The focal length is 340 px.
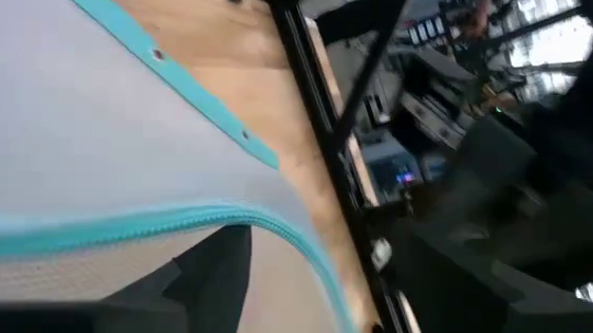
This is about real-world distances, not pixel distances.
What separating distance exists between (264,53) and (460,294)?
0.39 metres

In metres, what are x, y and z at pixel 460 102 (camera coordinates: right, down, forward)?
(0.085, -0.033, 0.180)

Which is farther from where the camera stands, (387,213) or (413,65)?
(387,213)

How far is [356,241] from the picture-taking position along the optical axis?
51.3 cm

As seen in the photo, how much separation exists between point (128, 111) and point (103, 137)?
0.094ft

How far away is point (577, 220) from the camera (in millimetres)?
123

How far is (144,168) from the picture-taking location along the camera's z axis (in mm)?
225

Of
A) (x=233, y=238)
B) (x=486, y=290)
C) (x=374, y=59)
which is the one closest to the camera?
(x=486, y=290)

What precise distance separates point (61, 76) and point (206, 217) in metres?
0.13

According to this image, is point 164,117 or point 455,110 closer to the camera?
point 455,110

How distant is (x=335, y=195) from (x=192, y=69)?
278 mm

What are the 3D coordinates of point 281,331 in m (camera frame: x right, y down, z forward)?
(-0.013, 0.145, 0.298)

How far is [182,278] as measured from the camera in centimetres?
6.4

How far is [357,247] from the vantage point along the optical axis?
51.4 cm

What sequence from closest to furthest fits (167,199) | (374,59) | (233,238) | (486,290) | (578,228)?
(486,290), (233,238), (578,228), (167,199), (374,59)

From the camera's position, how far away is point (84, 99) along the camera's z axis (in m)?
0.20

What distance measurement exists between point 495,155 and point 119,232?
0.656 ft

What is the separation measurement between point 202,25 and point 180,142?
12.8 cm

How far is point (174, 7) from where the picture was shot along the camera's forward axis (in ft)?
0.96

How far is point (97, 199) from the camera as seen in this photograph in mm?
192

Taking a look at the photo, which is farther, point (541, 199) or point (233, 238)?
point (541, 199)

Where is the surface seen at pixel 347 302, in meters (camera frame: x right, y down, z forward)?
(0.064, 0.174, 0.432)

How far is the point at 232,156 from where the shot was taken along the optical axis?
30.8cm
